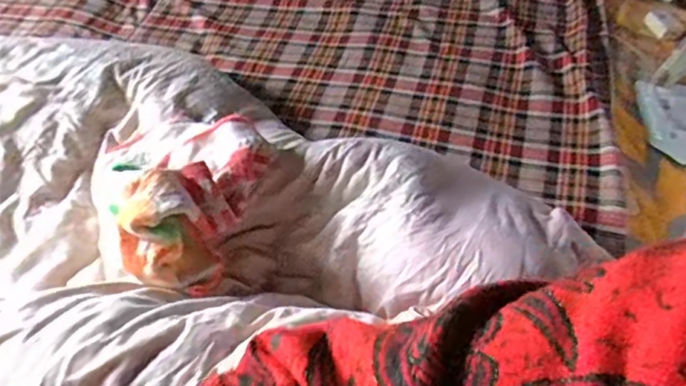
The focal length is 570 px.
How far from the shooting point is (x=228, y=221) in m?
0.61

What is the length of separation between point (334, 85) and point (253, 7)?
0.968ft

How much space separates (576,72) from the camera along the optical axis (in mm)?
856

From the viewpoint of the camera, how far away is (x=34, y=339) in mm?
466

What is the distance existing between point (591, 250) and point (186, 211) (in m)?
0.42

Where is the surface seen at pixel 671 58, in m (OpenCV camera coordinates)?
(0.493, -0.202, 0.851)

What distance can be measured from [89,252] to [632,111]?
0.78m

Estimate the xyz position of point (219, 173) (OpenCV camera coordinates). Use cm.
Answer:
(-13.7, -2.1, 62.8)

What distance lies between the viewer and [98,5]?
111.3cm

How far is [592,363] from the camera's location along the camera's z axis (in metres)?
0.16

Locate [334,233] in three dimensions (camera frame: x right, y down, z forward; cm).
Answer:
(-1.0, 4.5, 62.9)

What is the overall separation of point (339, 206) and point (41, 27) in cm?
78.1

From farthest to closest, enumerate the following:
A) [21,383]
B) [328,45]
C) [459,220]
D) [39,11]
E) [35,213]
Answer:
1. [39,11]
2. [328,45]
3. [35,213]
4. [459,220]
5. [21,383]

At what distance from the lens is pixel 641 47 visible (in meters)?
0.91

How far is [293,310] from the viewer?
51.2 cm

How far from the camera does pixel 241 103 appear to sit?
32.59 inches

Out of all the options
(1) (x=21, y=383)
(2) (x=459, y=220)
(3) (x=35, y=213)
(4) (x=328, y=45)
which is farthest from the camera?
(4) (x=328, y=45)

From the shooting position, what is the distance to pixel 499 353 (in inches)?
7.02

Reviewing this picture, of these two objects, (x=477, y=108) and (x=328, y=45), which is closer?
(x=477, y=108)

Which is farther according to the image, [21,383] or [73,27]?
[73,27]

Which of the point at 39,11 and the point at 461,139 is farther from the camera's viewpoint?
the point at 39,11

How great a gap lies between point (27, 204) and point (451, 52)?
0.67 meters

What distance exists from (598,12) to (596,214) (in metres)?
0.41
